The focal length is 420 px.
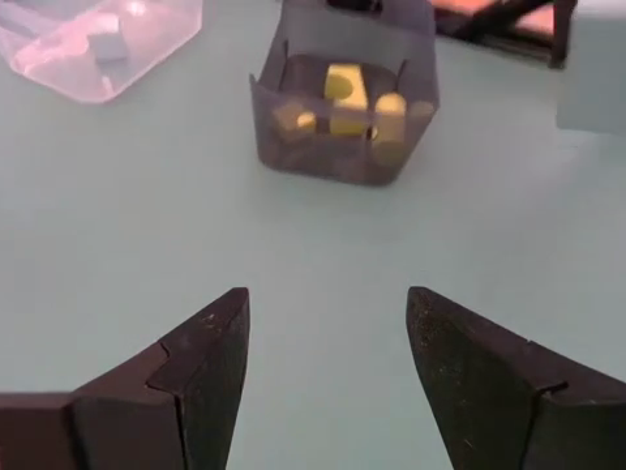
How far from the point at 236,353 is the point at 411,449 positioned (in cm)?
20.0

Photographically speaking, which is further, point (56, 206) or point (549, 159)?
point (549, 159)

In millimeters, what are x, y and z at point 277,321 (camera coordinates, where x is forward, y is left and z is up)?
(279, 24, -58)

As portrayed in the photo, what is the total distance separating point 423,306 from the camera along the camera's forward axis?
96 millimetres

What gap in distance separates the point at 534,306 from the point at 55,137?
1.316ft

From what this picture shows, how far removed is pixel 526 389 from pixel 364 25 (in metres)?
0.426

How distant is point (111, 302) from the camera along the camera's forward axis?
0.889ft

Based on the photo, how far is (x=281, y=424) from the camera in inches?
9.57

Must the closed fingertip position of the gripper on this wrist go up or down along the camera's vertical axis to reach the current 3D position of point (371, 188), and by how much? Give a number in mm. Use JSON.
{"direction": "up", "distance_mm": 59}

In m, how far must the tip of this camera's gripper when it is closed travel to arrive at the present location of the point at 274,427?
0.163

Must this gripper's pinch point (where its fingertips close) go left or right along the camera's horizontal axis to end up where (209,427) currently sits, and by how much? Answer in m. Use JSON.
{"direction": "left", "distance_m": 0.021}

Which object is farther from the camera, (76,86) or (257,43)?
(257,43)

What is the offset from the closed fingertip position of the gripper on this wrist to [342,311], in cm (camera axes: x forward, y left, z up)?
(18.0, -1.6, -3.2)

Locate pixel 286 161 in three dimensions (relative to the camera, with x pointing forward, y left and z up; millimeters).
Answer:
(340, 22, 59)

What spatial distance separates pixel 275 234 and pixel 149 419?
0.272 m

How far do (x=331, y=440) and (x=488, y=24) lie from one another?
0.453 metres

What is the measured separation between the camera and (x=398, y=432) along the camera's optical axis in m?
0.249

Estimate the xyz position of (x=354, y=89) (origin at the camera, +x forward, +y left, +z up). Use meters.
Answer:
(0.373, -0.035, 0.127)

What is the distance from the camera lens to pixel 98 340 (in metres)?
0.255

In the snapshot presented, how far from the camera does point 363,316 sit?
0.289 m

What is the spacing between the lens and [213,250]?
30.3 cm

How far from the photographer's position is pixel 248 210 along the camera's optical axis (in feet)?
1.074

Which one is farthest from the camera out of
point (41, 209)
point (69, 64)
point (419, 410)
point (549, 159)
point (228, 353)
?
point (549, 159)

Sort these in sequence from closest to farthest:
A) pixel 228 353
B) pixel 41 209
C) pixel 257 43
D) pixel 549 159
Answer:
pixel 228 353
pixel 41 209
pixel 549 159
pixel 257 43

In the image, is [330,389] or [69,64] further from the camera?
[69,64]

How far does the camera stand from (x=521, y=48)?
1.594 feet

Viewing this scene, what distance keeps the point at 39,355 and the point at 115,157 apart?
0.549 ft
